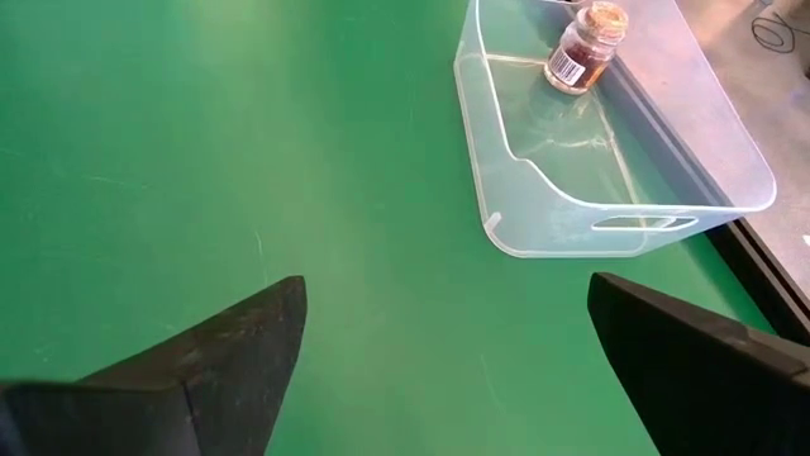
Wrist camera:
**Question:** To line the hand up with the copper-lidded spice jar near column 580, row 57, how far left or right, and how far up or down in cm?
**Answer:** 11.8cm to the right, 6.7cm up.

**Question:** Give me the depth of the copper-lidded spice jar near column 580, row 57. Measure in cm.
**Answer:** Approx. 29.9cm.

